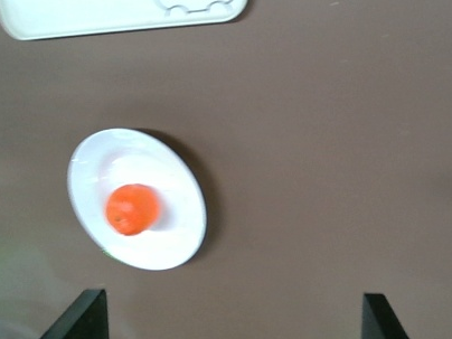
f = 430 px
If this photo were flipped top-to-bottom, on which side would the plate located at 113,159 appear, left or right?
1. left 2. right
1
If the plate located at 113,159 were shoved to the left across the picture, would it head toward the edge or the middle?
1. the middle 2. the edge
2
